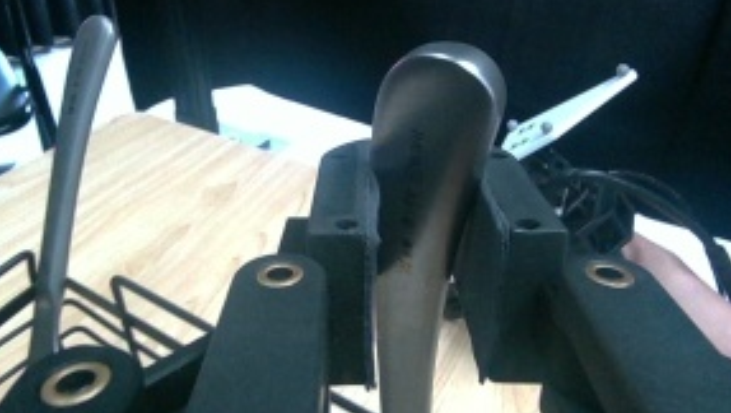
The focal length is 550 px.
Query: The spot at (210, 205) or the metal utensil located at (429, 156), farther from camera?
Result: the spot at (210, 205)
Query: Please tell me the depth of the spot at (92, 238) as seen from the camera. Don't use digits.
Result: forty-three centimetres
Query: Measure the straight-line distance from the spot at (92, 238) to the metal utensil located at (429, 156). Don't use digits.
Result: forty-one centimetres
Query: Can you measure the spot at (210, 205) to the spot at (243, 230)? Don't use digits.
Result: five centimetres
